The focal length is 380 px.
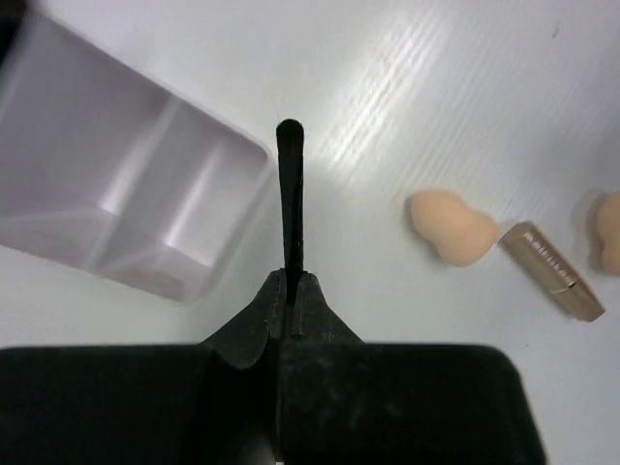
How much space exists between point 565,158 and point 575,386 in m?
0.17

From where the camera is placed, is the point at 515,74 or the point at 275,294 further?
the point at 515,74

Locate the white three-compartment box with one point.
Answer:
[126, 194]

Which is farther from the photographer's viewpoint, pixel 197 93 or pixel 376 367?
pixel 197 93

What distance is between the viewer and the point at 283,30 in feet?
0.81

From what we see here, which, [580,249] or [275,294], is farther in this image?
[580,249]

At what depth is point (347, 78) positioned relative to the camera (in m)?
0.25

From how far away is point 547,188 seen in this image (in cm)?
25.8

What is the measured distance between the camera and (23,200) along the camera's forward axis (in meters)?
0.18

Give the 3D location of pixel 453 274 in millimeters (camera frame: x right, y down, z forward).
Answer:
(98, 29, 266)

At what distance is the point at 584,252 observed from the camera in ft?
0.86

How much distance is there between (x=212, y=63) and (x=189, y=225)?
4.30 inches

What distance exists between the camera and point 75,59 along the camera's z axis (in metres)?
0.17

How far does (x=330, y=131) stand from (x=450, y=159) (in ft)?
0.27

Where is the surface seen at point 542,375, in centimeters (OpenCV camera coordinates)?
(16.7, 10.4, 27.5)

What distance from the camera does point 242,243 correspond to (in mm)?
264

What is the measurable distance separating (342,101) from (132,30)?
0.479ft

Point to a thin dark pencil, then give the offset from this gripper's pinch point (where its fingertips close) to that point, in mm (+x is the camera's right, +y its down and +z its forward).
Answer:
[290,194], offset (-2, -32, -15)

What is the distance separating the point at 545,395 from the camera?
277 mm
